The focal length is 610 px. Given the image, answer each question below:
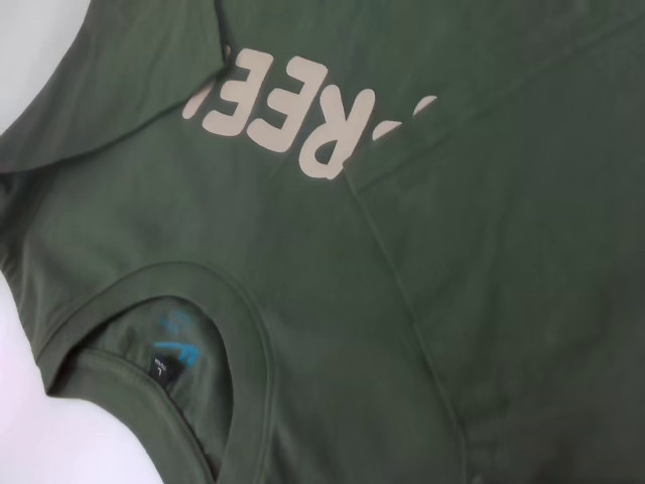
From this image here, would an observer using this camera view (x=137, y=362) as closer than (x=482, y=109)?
No

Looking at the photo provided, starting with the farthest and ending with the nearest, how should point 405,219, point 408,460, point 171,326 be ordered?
1. point 171,326
2. point 405,219
3. point 408,460

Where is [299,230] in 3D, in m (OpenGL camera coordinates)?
(-0.014, 0.007, -0.307)

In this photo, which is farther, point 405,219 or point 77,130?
point 77,130

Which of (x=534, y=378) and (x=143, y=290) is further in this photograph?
(x=143, y=290)

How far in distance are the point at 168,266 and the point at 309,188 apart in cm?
9.9

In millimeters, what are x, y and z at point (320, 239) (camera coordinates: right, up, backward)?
(-4, 3, -298)

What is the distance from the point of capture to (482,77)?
277mm

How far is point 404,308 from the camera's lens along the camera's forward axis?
262 mm

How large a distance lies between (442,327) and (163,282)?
6.79 inches

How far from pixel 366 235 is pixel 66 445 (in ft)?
0.72

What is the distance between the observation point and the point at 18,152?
484 mm

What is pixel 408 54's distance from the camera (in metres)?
0.30

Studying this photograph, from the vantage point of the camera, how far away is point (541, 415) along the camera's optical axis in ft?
0.72

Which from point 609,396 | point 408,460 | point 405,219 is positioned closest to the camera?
point 609,396

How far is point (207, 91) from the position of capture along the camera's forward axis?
1.255 ft

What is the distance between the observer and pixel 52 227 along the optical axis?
1.404 feet

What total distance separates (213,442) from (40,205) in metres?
0.25

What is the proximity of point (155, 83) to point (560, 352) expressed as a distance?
0.32 metres

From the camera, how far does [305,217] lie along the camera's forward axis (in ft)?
1.01

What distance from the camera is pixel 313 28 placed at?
0.35 m

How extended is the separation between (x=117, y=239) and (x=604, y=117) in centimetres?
28.4

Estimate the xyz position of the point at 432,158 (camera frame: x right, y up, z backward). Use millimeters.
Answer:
(47, 39, -278)
